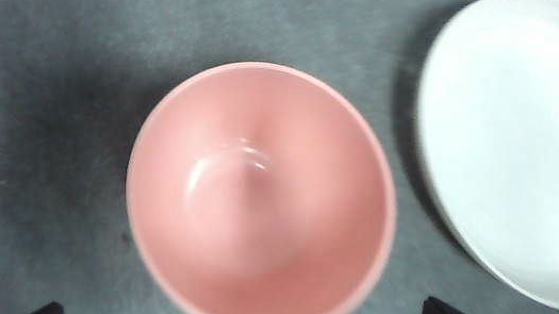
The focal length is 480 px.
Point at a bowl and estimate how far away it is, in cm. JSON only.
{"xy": [262, 199], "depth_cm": 26.5}
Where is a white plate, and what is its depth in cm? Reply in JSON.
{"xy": [498, 85], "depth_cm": 31.8}
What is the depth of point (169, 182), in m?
0.235
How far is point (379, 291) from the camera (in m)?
0.275
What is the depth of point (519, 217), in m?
0.299
